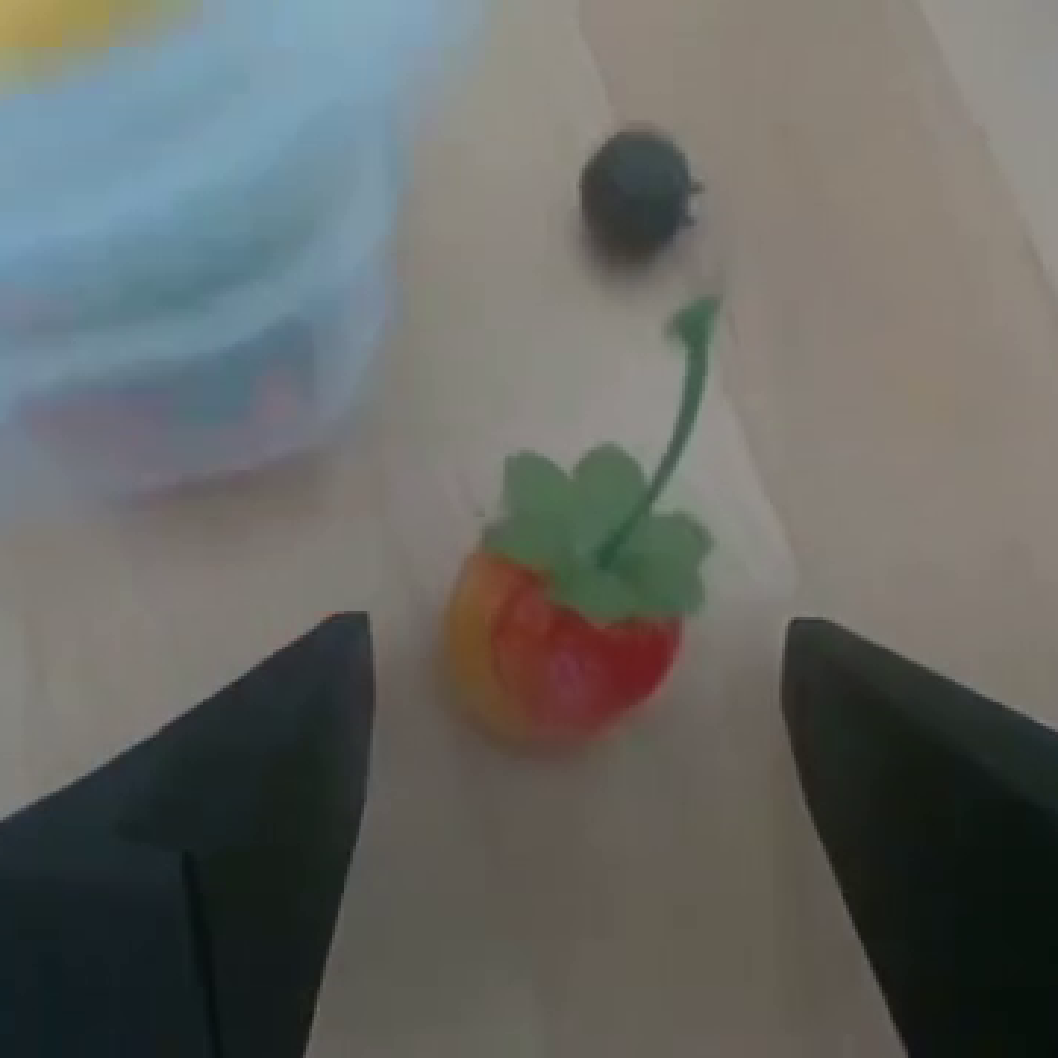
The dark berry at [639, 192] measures 1.7 cm across.
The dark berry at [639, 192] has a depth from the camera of 12.9 cm.
